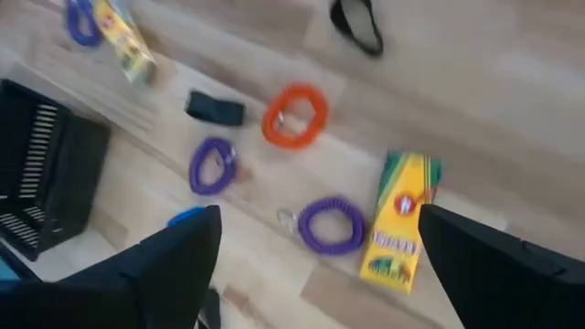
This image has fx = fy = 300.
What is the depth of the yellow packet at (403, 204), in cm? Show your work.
True size ≈ 9.6 cm
Endpoints: (383, 285), (416, 154)
Size in pixels = √((416 - 383)² + (285 - 154)²) = 135 px
Depth = focal length × true size / size in pixels = 300 × 9.6 / 135 = 21.3 cm
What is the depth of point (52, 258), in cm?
36.1
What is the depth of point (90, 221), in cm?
33.7
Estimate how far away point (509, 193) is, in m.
0.196
